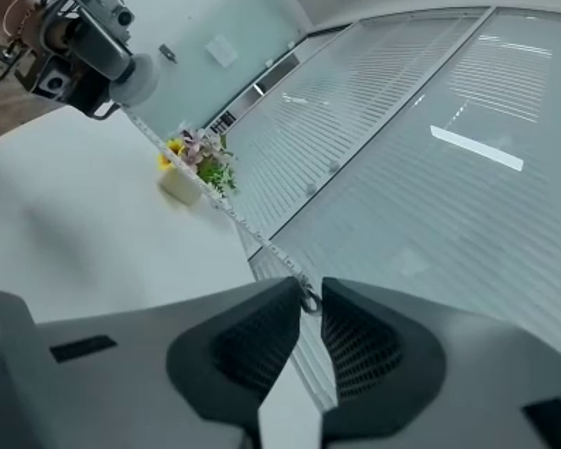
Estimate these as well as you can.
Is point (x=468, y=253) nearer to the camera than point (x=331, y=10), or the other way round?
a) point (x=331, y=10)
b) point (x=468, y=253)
b)
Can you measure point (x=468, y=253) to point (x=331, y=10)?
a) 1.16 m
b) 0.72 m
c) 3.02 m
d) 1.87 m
c)
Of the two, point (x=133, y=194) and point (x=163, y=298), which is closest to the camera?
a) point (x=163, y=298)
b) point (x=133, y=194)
a)
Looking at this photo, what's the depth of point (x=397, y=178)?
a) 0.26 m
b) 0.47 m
b)
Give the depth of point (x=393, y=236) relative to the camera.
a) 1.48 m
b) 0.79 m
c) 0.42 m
c)
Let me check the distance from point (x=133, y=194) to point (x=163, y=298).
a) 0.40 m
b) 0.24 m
b)
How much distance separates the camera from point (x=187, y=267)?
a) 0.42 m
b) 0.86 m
a)
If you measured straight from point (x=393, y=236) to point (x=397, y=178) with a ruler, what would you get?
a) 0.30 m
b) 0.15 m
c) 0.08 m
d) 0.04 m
b)
